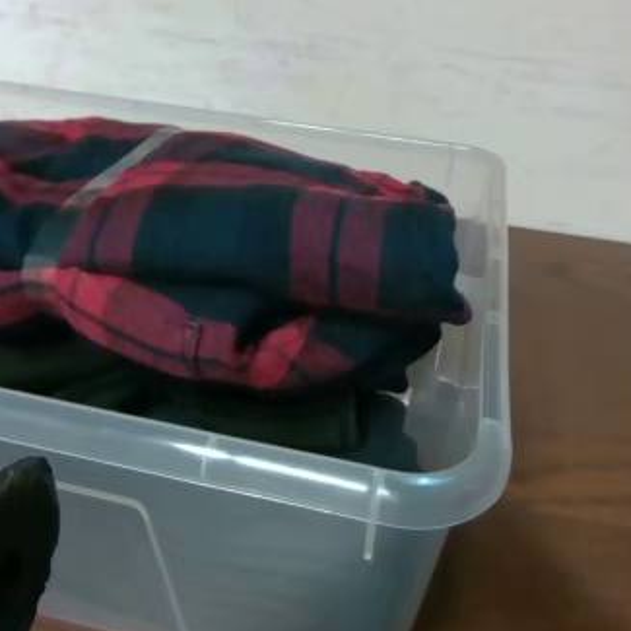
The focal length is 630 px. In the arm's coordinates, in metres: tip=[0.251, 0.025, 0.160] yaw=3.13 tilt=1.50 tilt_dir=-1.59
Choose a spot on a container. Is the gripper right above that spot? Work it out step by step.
Container: at (235, 536)
Spot straight below the gripper: below the picture
Offset right in the picture: about -0.037 m
Offset up in the picture: about 0.067 m
Picture right, in the arm's axes = (cos(yaw), sin(yaw)) = (cos(3.13), sin(3.13)) = (-1.000, 0.012)
Picture up, in the arm's axes = (-sin(yaw), cos(yaw)) = (-0.012, -1.000)
Move = offset right * picture right + offset up * picture up = -0.037 * (-1.000, 0.012) + 0.067 * (-0.012, -1.000) = (0.036, -0.067) m
New position = tip + move = (0.251, 0.025) + (0.036, -0.067) = (0.287, -0.042) m
Distance to move = sqrt(0.036^2 + (-0.067)^2) = 0.076 m
Lined up (within 0.02 m)? 0.076 >= 0.02, so no
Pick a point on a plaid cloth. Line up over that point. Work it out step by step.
Plaid cloth: at (251, 266)
Spot straight below the gripper: below the picture
Offset right in the picture: about -0.036 m
Offset up in the picture: about 0.115 m
Picture right, in the arm's axes = (cos(yaw), sin(yaw)) = (cos(3.13), sin(3.13)) = (-1.000, 0.012)
Picture up, in the arm's axes = (-sin(yaw), cos(yaw)) = (-0.012, -1.000)
Move = offset right * picture right + offset up * picture up = -0.036 * (-1.000, 0.012) + 0.115 * (-0.012, -1.000) = (0.035, -0.115) m
New position = tip + move = (0.251, 0.025) + (0.035, -0.115) = (0.286, -0.090) m
Distance to move = sqrt(0.035^2 + (-0.115)^2) = 0.120 m
Lined up before moving (within 0.02 m)? 0.120 >= 0.02, so no
